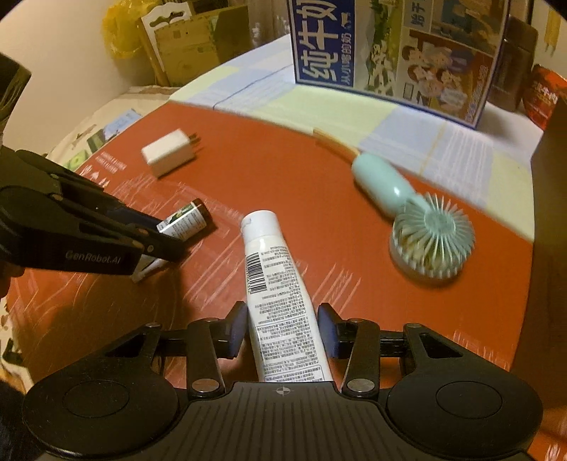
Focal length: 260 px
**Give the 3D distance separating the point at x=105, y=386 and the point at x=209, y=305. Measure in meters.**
~0.131 meters

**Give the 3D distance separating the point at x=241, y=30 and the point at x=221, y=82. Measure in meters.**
~0.860 meters

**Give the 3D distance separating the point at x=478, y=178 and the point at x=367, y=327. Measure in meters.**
~0.247 meters

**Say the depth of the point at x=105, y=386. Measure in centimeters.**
~4.8 centimeters

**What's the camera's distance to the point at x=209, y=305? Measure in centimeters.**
~17.9 centimeters

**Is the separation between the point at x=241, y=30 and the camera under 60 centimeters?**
no

